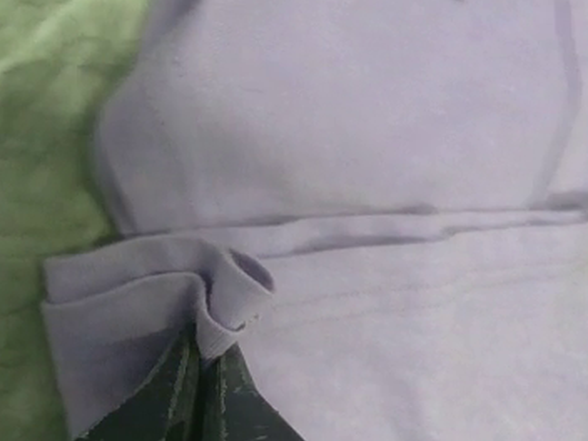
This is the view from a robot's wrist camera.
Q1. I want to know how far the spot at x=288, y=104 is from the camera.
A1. 17.2 cm

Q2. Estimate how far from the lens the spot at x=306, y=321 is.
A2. 18.7 cm

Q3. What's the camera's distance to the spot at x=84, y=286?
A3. 14.2 cm

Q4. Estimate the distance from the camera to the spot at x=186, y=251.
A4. 15.3 cm

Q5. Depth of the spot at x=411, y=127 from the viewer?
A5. 20.3 cm

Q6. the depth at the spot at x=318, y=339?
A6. 19.1 cm

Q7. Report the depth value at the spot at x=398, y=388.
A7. 21.2 cm

